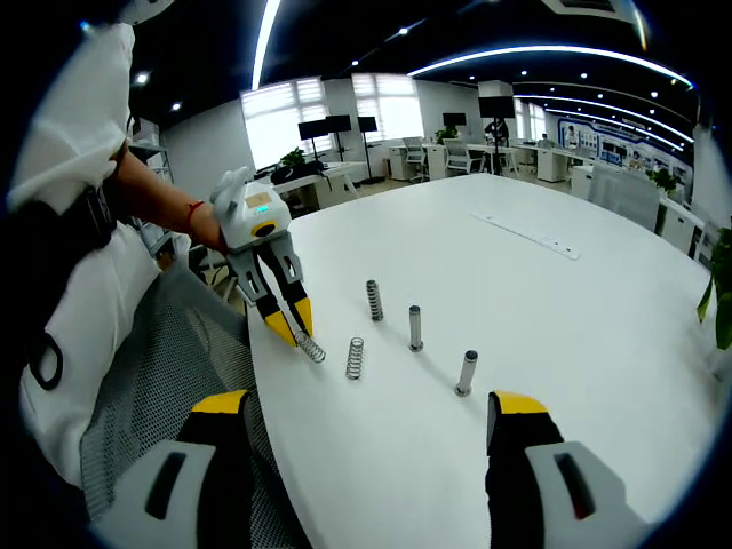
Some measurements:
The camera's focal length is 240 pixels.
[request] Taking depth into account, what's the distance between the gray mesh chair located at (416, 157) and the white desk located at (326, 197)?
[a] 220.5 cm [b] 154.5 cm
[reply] a
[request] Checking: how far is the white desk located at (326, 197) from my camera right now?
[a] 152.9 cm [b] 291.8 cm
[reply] b
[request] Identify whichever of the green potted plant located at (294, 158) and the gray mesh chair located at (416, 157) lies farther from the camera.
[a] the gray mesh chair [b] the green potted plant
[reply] a
